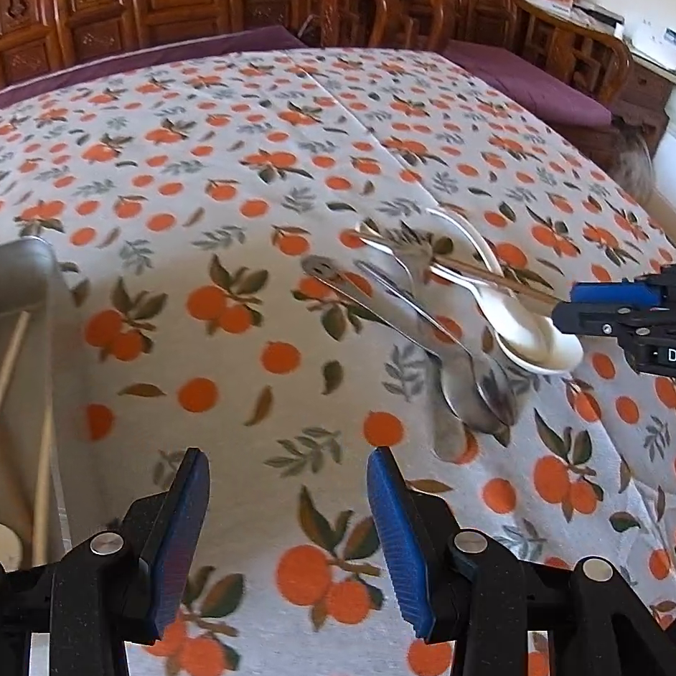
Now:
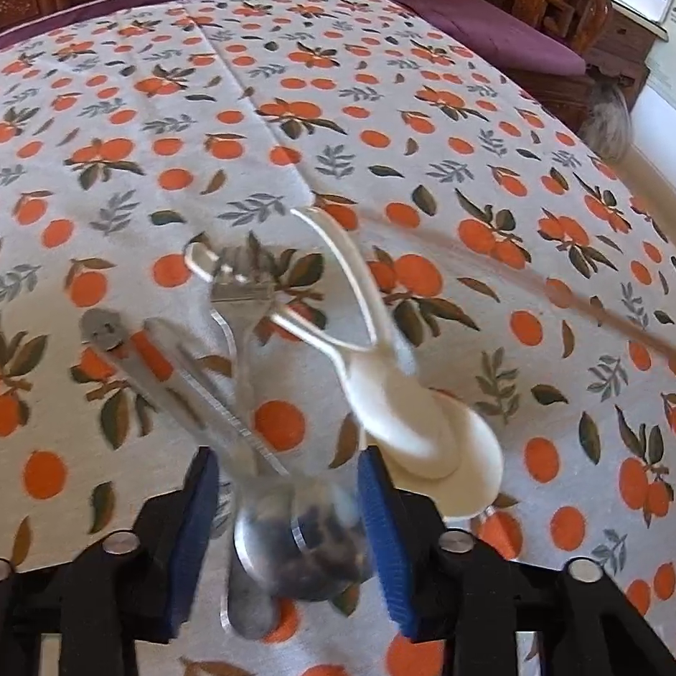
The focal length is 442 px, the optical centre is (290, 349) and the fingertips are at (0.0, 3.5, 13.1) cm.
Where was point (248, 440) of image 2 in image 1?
[444, 333]
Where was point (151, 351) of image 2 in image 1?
[362, 282]
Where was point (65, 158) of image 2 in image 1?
[239, 160]
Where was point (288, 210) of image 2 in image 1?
[423, 210]
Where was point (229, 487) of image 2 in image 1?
[423, 364]
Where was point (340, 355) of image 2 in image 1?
[478, 292]
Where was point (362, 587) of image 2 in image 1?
[511, 429]
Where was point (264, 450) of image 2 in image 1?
[454, 339]
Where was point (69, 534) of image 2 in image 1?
[307, 396]
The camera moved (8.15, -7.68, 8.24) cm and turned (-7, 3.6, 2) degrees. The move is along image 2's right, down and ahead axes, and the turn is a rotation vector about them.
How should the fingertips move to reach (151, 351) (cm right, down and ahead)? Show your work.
Match in image 1: (362, 282)
Lens distortion: small
With the camera's turn undone = (362, 282) rotated by (7, -3.6, -2) degrees = (332, 224)
Shift in x = 332 - 151 = 181 px
Pixels from centre = 332 - 290 = 42 px
Depth = (focal length * move right - pixels from centre * move ahead) / shift = (442 * 8.15 - 42 * 8.24) / 181 = (3602.3 - 346.08) / 181 = 3256.22 / 181 = 18.0 cm
Right of the camera ~ -5.9 cm
Down from the camera ~ 0.1 cm
Offset = (right, down, depth) - fingertips = (-5.9, 0.1, 18.0) - (0.0, 3.5, 13.1) = (-5.9, -3.4, 4.9) cm
Would the fingertips close on that exact spot? no
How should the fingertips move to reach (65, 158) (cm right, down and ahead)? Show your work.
Match in image 1: (239, 160)
Lens distortion: too large to triangulate
Depth ~ 25.5 cm
Right of the camera ~ -15.4 cm
Down from the camera ~ -13.1 cm
Offset = (right, down, depth) - fingertips = (-15.4, -13.1, 25.5) - (0.0, 3.5, 13.1) = (-15.4, -16.6, 12.4) cm
Would the fingertips close on that exact spot? no
